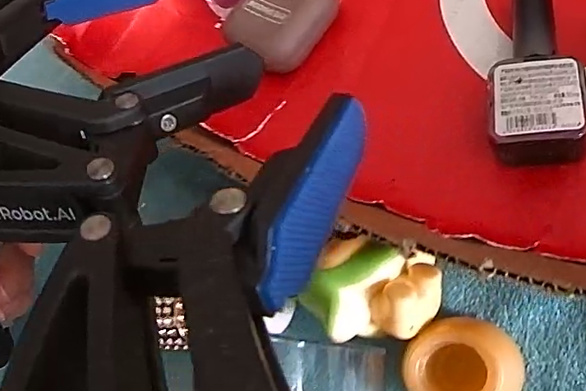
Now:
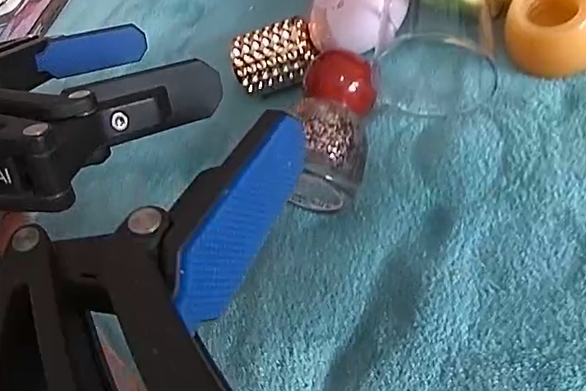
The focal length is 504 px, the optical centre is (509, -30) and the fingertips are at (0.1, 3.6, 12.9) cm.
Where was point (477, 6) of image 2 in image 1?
[364, 349]
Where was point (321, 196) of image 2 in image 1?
out of view
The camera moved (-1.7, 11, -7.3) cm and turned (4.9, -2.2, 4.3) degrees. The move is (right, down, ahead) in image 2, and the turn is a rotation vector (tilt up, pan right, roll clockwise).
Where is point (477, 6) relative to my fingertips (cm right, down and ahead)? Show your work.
Same point in image 1: (364, 349)
Lens distortion: too large to triangulate
Estimated depth ≈ 17.6 cm
Right of the camera = (x - centre x) * depth / focal length = (477 - 509) * 17.6 / 504 = -1.1 cm
Down from the camera = (y - centre y) * depth / focal length = (6 - (-30)) * 17.6 / 504 = 1.3 cm
Offset = (right, down, depth) - fingertips = (-1.1, 1.3, 17.6) - (0.1, 3.6, 12.9) = (-1.2, -2.3, 4.7) cm
Would the fingertips close on that exact spot? no
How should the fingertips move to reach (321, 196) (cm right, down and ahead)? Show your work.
Same point in image 1: out of view, so can't triangulate
Estimated depth ≈ 13.4 cm
Right of the camera ≈ -5.7 cm
Down from the camera ≈ 6.8 cm
Offset = (right, down, depth) - fingertips = (-5.7, 6.8, 13.4) - (0.1, 3.6, 12.9) = (-5.8, 3.2, 0.5) cm
Would the fingertips close on that exact spot? no
